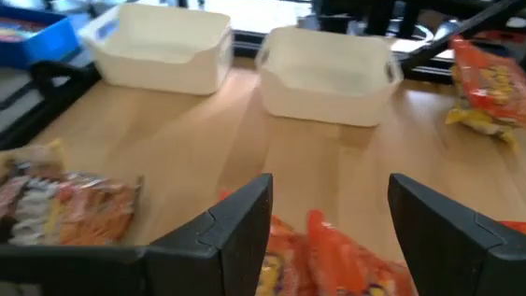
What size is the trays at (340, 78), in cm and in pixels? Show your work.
True span ≈ 18.7 cm
Edges: (257, 68), (398, 85)
Apparent span = √((398 − 257)² + (85 − 68)²) = 142 px
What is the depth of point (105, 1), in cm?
267.2
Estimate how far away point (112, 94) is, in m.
0.452
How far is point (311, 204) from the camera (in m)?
0.342
